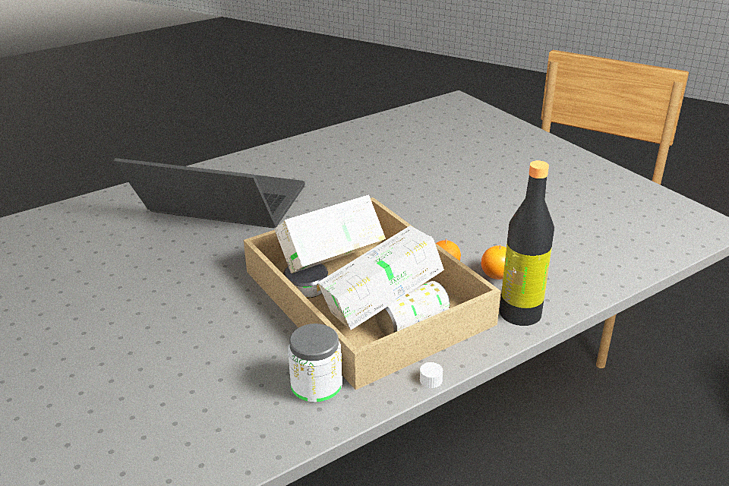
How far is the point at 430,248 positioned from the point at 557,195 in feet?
1.90

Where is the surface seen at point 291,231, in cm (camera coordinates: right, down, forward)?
(-13.3, -2.1, 139.2)

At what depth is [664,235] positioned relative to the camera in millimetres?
1616

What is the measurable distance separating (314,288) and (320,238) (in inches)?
3.76

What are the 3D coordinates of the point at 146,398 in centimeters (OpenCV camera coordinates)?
(-34.7, 24.7, 122.0)

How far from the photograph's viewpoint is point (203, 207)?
1644 millimetres

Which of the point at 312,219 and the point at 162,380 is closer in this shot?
the point at 162,380

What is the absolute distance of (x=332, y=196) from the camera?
5.806 ft

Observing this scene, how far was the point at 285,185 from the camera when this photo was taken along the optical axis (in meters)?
1.79

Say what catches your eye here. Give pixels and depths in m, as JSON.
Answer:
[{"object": "bottle", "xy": [528, 253], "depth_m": 1.282}, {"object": "laptop", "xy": [211, 192], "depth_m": 1.575}]

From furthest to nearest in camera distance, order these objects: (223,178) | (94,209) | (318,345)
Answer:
(94,209) → (223,178) → (318,345)

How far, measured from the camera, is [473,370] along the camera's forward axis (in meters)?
1.27

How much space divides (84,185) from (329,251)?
7.938ft

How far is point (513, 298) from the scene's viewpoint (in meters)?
1.34

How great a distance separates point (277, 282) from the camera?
4.544 feet

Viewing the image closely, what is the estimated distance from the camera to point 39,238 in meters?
1.63

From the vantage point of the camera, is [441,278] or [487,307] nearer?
[487,307]

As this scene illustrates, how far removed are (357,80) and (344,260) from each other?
319.4cm
